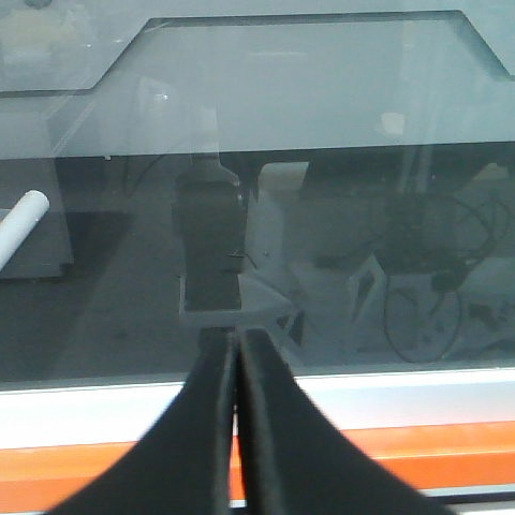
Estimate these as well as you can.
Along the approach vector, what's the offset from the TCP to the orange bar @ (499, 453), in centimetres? Around 12.8 cm to go.
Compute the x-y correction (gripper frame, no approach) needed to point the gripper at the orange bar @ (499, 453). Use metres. Move 0.150 m to the right and 0.153 m down.
